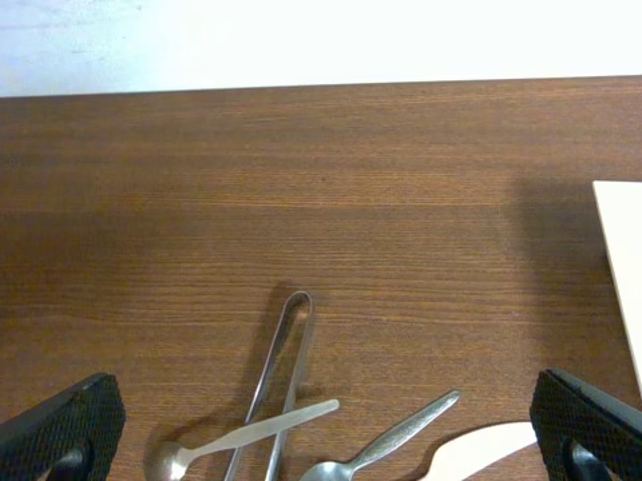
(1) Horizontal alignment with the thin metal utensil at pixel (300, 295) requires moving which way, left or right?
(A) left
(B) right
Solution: (A)
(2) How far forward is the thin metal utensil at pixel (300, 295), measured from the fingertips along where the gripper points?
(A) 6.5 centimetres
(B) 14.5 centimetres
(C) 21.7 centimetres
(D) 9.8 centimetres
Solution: (C)
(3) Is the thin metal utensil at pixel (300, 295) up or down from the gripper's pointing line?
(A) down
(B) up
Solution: (A)
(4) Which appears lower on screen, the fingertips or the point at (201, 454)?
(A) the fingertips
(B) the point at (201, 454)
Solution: (B)
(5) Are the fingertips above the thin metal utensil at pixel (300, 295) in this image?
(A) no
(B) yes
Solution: (A)
